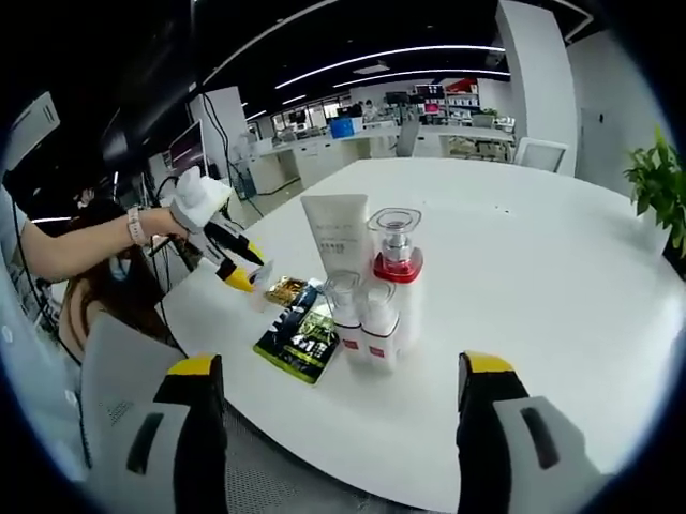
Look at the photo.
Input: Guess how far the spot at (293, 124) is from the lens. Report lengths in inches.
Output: The depth is 193.3 in.
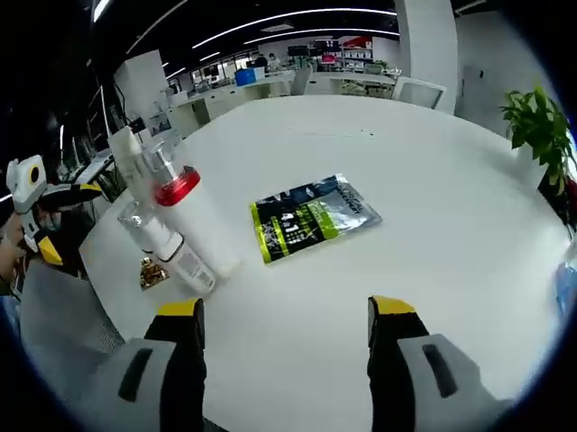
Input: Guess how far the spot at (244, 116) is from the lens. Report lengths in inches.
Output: The depth is 28.3 in.
